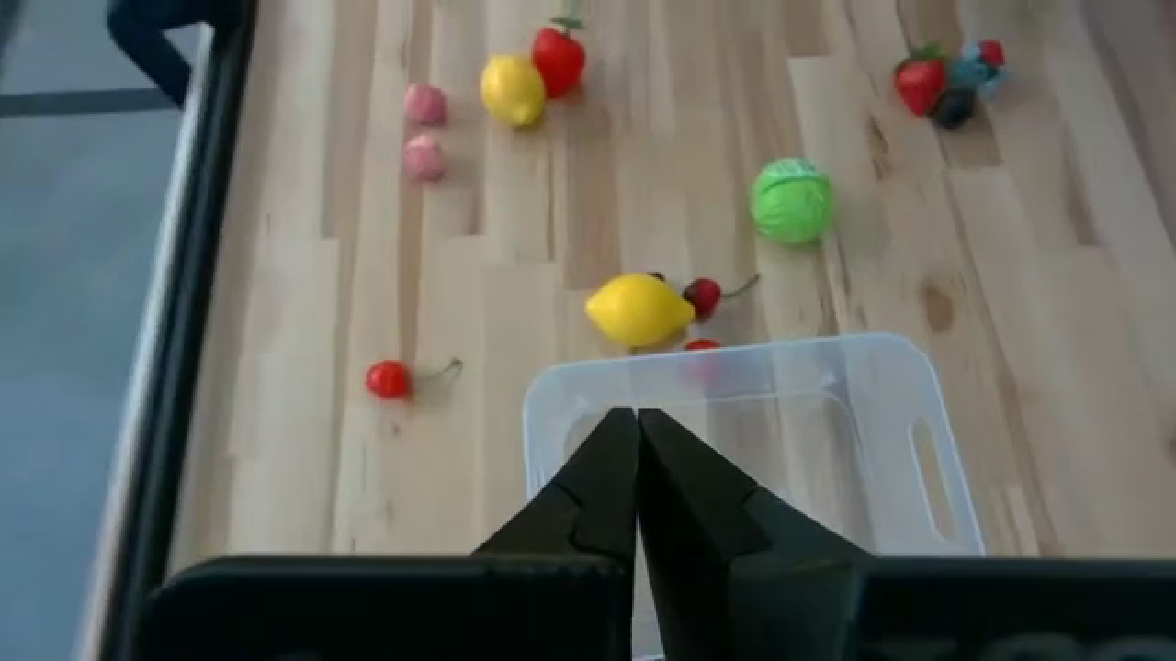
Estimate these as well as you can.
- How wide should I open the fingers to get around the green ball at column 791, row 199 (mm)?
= 47
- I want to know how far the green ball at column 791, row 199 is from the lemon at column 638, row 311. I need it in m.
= 0.116
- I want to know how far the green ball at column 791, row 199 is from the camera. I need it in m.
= 0.355
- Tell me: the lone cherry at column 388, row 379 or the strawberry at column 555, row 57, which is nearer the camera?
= lone cherry
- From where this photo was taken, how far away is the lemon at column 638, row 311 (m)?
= 0.337
